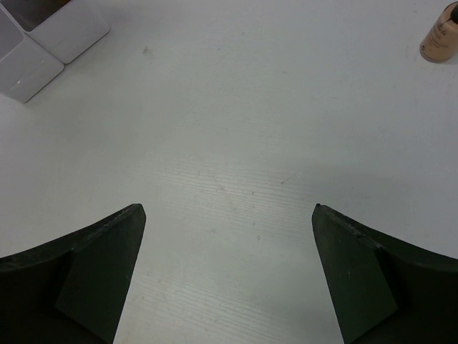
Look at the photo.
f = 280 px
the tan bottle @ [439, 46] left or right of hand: right
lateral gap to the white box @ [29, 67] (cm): 28.0 left
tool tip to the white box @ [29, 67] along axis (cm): 28.4
